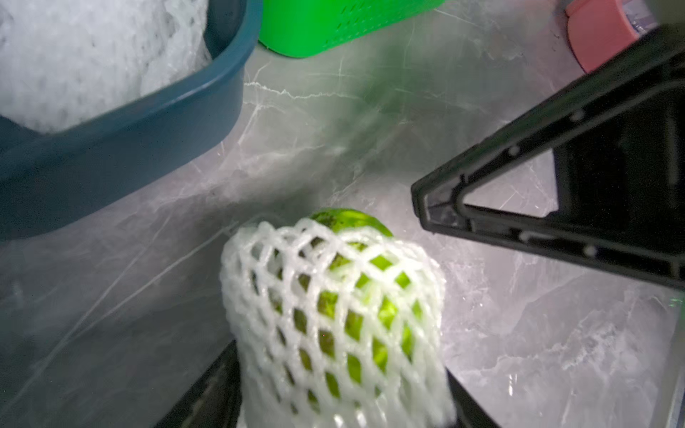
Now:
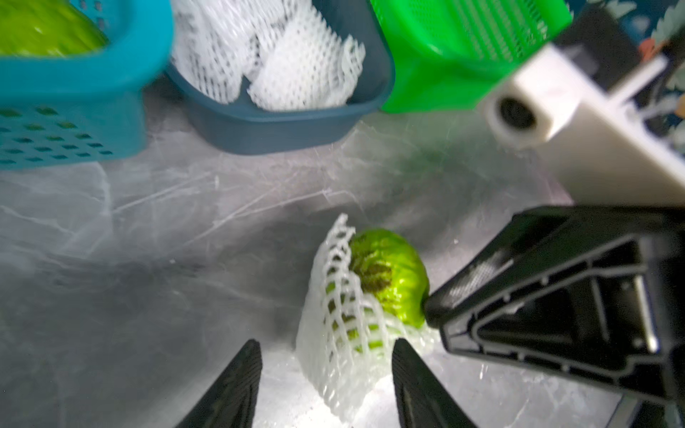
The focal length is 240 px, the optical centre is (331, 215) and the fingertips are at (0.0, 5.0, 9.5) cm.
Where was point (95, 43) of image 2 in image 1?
out of view
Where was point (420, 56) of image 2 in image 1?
out of view
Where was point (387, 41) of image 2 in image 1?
out of view
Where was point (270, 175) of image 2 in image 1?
[121, 240]
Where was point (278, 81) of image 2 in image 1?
[50, 75]
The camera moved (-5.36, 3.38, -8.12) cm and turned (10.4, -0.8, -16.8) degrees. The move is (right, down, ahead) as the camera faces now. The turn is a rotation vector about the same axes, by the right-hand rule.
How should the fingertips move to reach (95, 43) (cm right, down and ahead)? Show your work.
Same point in image 1: out of view, so can't triangulate
Depth ≈ 12.7 cm
Right of the camera ≈ -12.5 cm
Down from the camera ≈ -8.6 cm
From the fingertips = (right, down, depth) - fingertips = (-12.5, -8.6, 12.7) - (0.0, 5.0, 9.5) = (-12.5, -13.6, 3.2) cm
Would closing now pinch that exact spot? no
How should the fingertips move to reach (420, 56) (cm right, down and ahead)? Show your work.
Same point in image 1: out of view, so can't triangulate
Depth ≈ 18.1 cm
Right of the camera ≈ 6.8 cm
Down from the camera ≈ -11.3 cm
From the fingertips = (right, down, depth) - fingertips = (6.8, -11.3, 18.1) - (0.0, 5.0, 9.5) = (6.8, -16.3, 8.6) cm
Would closing now pinch that exact spot? no
